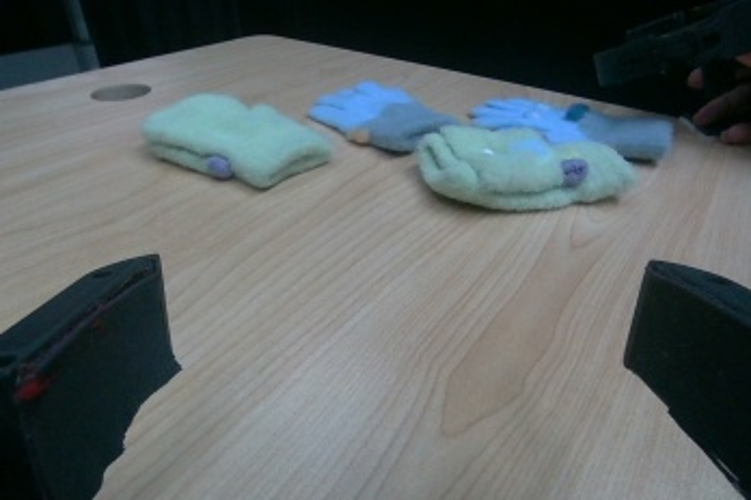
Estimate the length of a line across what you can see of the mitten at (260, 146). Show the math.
True size ~ 11.5 cm
Edges: (149, 119), (325, 162)
Size in the image = sqrt((325 - 149)**2 + (162 - 119)**2) = 181 px
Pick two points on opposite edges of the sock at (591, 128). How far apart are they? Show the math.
True size ~ 13.3 cm
Edges: (476, 109), (670, 142)
Size in the image = sqrt((670 - 476)**2 + (142 - 109)**2) = 197 px
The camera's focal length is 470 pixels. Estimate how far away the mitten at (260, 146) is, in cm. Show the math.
Depth = focal length * true size / size in the image = 470 * 11.5 / 181 = 29.9 cm
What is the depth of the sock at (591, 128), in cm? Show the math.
Depth = focal length * true size / size in the image = 470 * 13.3 / 197 = 31.7 cm
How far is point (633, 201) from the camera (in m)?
0.266
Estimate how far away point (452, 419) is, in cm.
14.9
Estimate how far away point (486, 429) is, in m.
0.146
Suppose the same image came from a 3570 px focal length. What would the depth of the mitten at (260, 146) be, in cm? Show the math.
Depth = focal length * true size / size in the image = 3570 * 11.5 / 181 = 226.8 cm
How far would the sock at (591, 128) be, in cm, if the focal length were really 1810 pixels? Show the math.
Depth = focal length * true size / size in the image = 1810 * 13.3 / 197 = 122.2 cm
